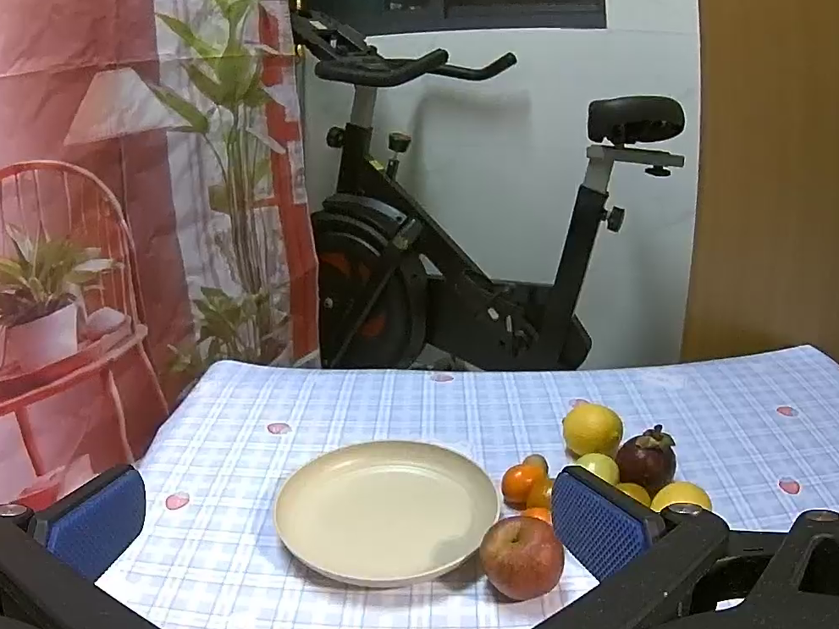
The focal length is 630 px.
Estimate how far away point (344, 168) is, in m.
1.49
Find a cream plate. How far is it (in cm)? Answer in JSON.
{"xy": [378, 511], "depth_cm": 54.9}
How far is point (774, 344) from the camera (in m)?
0.80
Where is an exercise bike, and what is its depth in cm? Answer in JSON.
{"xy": [401, 289], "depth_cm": 150.3}
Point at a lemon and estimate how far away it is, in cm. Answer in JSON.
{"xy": [590, 427], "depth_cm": 57.2}
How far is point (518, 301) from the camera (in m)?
1.39
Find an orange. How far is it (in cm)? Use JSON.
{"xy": [519, 477], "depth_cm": 53.5}
